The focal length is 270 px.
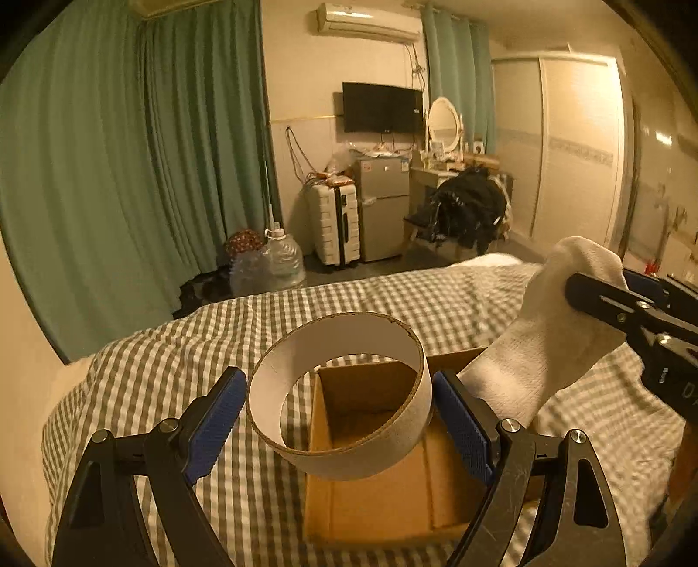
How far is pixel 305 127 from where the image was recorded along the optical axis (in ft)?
5.779

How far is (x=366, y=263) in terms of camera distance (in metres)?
2.065

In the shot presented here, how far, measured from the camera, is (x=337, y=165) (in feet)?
6.059

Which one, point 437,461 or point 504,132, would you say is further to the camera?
point 504,132

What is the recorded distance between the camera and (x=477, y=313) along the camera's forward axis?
16.49 inches

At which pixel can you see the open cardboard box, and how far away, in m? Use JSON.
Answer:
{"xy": [371, 502], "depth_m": 0.242}

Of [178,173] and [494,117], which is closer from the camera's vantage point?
[178,173]

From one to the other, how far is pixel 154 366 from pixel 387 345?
1.088 ft

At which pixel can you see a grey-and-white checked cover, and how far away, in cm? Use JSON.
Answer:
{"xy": [196, 349], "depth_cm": 35.3}

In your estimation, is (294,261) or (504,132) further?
(504,132)

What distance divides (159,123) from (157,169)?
0.378 meters

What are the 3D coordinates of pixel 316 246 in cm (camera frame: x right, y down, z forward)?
(-17.3, -40.9, 205.1)

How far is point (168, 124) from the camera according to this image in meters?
1.399

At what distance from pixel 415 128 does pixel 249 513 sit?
2561mm

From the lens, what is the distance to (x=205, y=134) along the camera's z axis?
158.0 centimetres

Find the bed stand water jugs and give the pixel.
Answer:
(279, 262)

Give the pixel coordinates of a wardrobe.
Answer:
(576, 148)

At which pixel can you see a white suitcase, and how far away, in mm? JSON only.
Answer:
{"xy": [334, 223], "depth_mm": 1792}

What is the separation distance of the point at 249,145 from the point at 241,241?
2.559ft

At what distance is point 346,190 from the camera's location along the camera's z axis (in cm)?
169.3

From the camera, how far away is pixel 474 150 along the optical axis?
84.38 inches

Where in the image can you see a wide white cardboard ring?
(340, 393)

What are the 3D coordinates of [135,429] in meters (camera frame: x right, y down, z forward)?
(-0.241, 0.155, 0.223)
